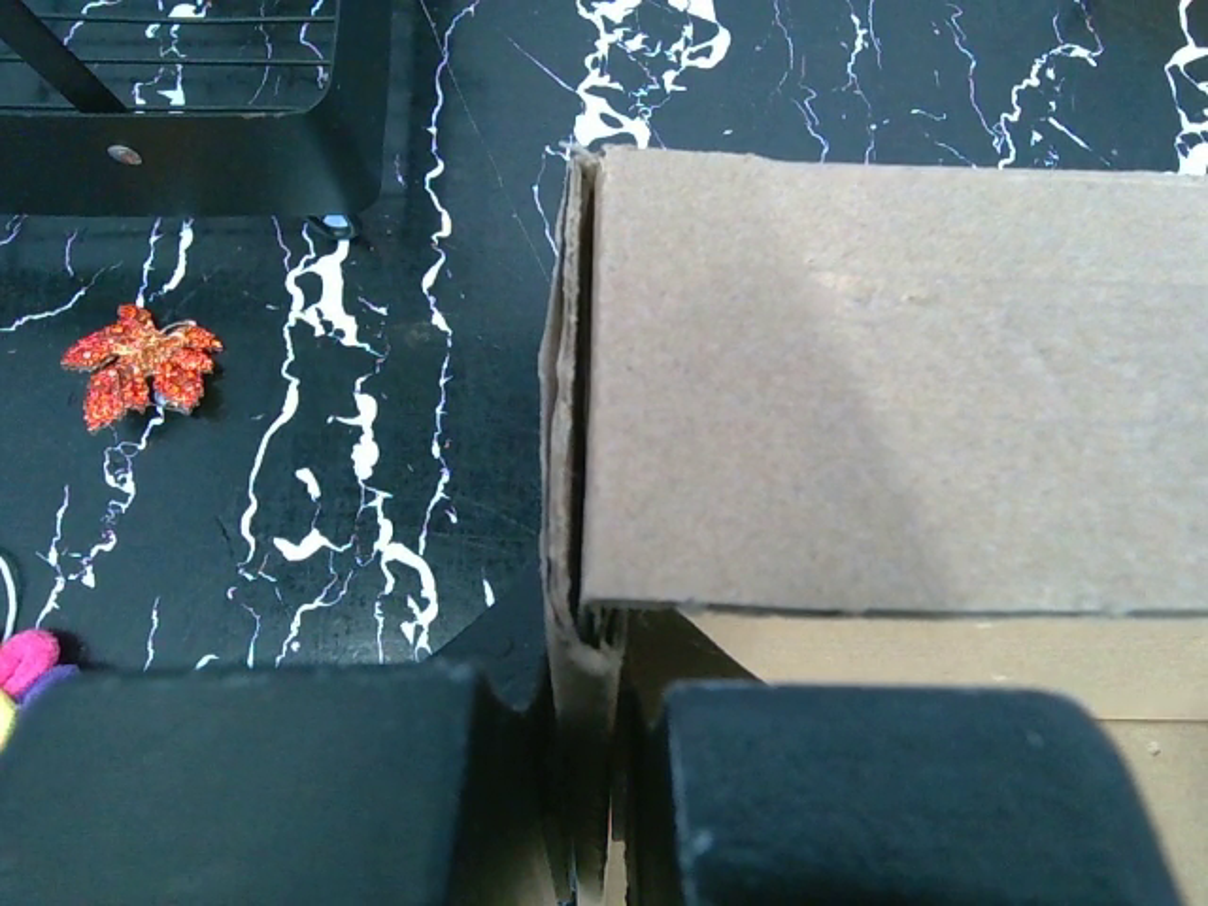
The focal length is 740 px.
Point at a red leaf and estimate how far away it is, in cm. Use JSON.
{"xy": [142, 357], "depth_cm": 23.6}
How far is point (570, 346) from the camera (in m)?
0.07
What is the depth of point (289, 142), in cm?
19.8
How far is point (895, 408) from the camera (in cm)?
6.5
